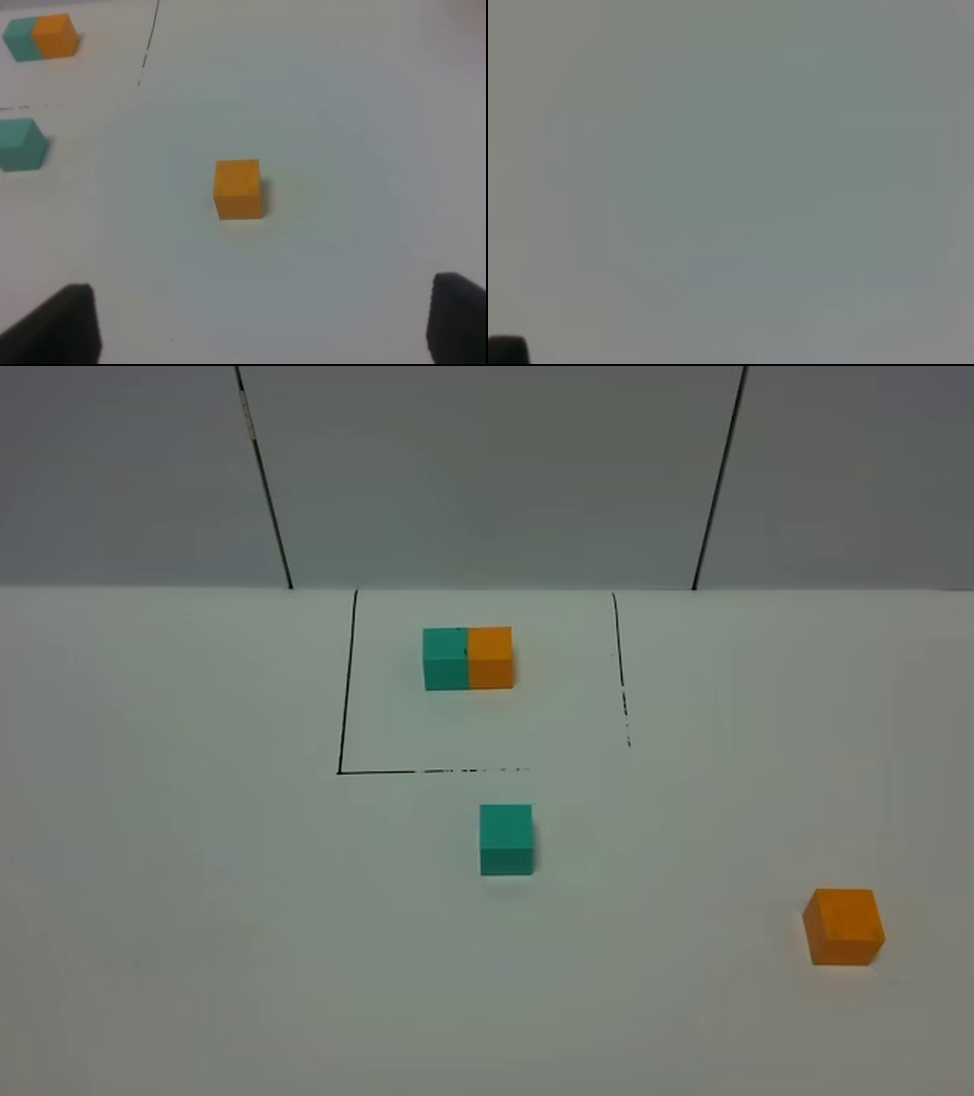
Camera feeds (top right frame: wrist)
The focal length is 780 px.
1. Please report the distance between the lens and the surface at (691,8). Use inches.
20.2 inches
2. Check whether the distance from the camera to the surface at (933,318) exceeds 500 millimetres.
nope
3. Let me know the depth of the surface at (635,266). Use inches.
15.4 inches
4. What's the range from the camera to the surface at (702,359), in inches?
14.2 inches
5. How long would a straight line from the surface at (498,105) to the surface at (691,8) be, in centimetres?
13.9 centimetres
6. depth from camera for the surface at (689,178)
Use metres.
0.427 metres
